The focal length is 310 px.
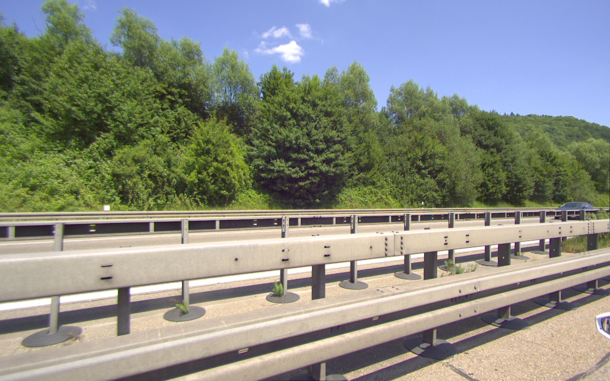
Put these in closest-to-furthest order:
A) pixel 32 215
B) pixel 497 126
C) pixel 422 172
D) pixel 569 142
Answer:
pixel 32 215, pixel 422 172, pixel 497 126, pixel 569 142

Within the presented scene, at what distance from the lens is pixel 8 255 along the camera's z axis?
7.67 m

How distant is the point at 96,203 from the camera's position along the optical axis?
19550 millimetres

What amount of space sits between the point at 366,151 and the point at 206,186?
1686 cm

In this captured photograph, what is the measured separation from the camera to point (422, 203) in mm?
34043

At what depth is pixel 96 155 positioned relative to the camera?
837 inches

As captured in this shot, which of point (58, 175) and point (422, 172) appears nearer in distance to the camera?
point (58, 175)

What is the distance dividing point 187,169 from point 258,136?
399 inches

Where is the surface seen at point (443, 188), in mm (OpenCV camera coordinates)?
(15055, -484, 34499)

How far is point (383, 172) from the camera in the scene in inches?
1280

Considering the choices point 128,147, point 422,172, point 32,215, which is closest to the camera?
point 32,215

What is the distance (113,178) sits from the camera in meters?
20.8

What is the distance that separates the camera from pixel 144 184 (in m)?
21.2

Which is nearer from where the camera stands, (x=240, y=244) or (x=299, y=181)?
(x=240, y=244)

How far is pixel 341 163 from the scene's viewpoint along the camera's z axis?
27.2 metres

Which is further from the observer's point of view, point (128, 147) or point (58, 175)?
point (128, 147)

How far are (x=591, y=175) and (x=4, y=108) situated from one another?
91.4 meters

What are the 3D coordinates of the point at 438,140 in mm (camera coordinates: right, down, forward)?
(17519, -6668, 41809)

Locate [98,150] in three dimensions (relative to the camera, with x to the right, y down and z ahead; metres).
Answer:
(-14.36, -2.83, 21.54)

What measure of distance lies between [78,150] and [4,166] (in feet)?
12.6

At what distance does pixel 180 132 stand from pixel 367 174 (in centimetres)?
1797

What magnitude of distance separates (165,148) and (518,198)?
1801 inches

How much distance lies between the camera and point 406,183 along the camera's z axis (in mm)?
33485
